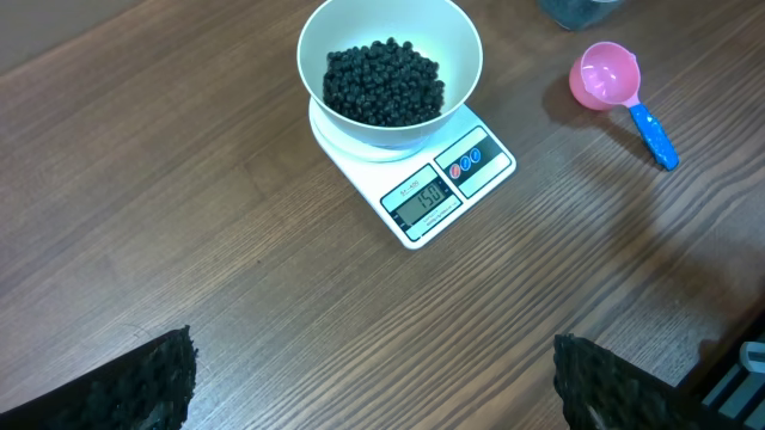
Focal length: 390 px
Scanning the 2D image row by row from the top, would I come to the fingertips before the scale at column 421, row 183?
No
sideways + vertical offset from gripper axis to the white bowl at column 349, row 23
3.5 cm left, 7.6 cm up
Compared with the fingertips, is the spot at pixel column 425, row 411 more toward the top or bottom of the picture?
Bottom
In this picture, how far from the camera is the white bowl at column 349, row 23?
39.2 cm
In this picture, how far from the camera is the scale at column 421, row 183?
39.4 cm
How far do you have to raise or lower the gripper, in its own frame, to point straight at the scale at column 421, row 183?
7.1 cm down
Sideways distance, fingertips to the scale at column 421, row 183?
3.8 cm right
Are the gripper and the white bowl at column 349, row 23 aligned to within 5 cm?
No
